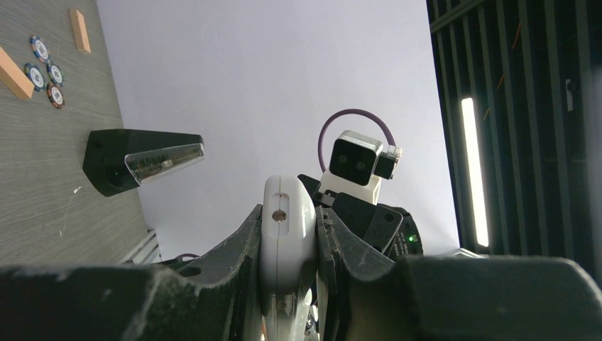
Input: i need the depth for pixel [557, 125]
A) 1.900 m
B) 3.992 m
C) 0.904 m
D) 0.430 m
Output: A
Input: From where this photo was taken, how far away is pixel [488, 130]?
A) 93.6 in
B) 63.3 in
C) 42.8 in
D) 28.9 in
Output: A
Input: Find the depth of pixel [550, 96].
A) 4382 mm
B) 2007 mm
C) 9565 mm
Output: B
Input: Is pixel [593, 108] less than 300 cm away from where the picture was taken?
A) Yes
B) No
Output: A
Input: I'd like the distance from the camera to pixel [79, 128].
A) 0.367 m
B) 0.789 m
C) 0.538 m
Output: C
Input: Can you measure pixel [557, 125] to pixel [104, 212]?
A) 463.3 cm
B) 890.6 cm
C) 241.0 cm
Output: C
